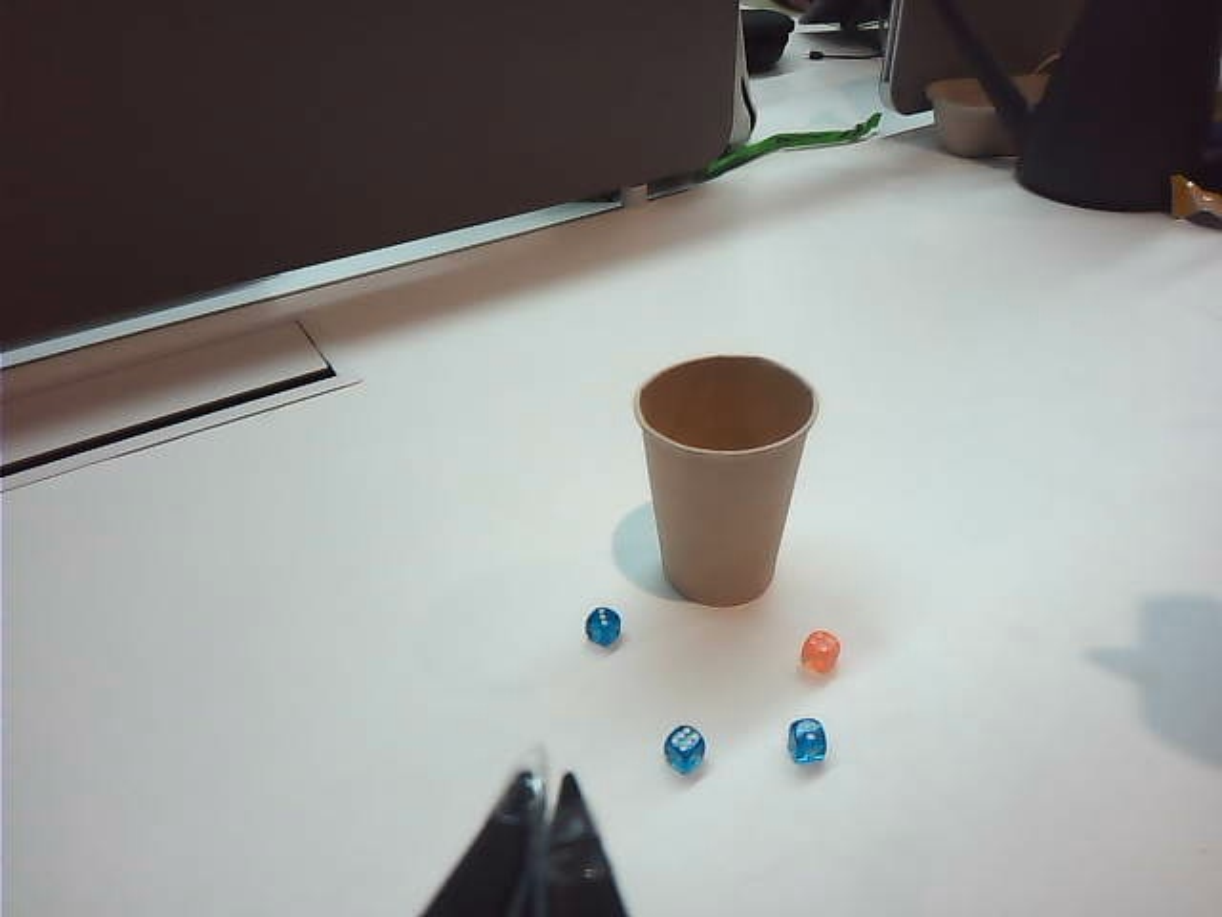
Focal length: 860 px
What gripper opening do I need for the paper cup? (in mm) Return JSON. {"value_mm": 58}
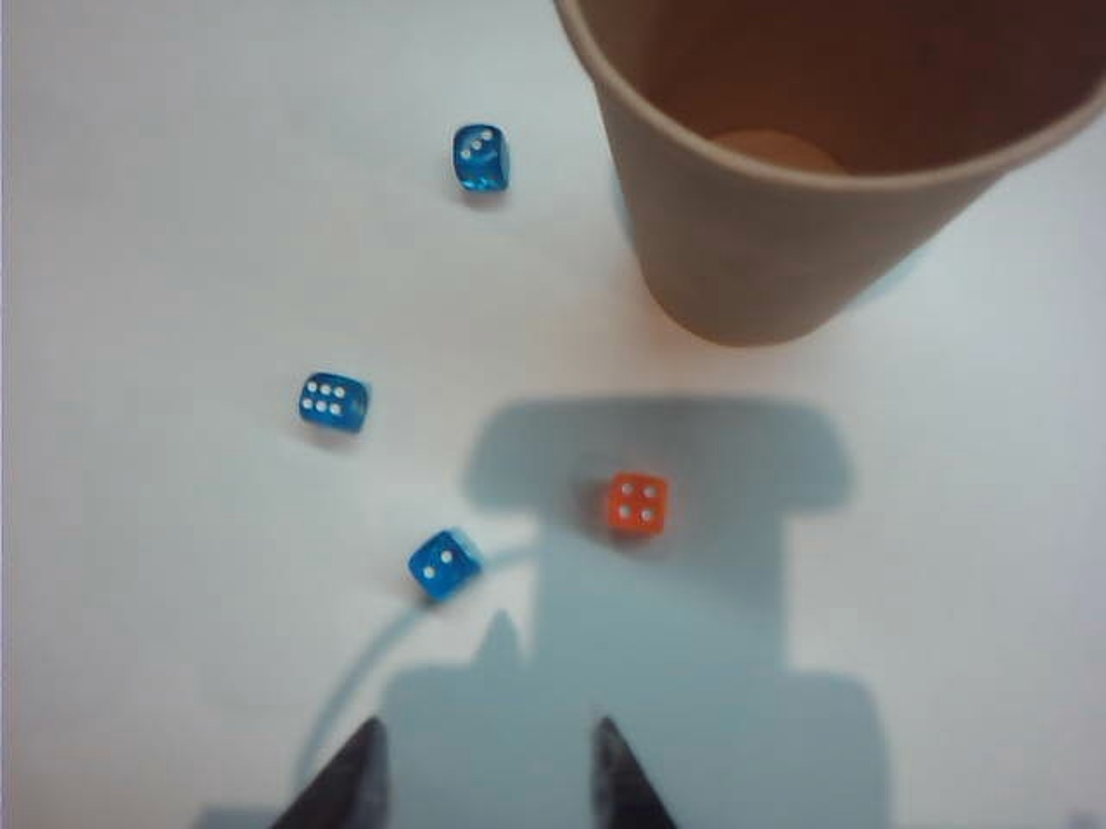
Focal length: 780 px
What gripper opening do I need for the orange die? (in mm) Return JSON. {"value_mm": 12}
